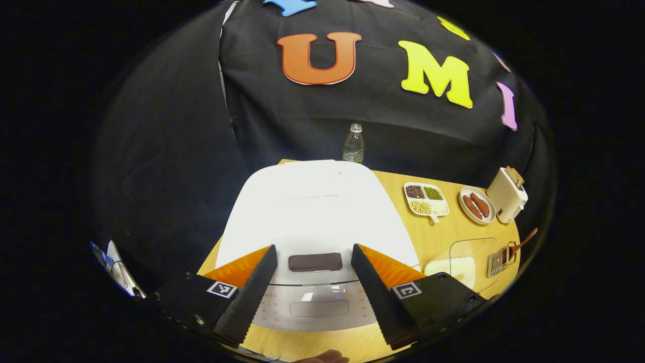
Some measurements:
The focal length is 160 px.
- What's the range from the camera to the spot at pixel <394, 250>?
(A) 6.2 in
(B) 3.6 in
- A
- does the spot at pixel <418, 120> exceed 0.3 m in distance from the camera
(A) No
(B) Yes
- B
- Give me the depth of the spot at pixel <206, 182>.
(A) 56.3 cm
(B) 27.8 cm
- A
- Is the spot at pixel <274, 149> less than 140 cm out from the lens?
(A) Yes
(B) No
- A
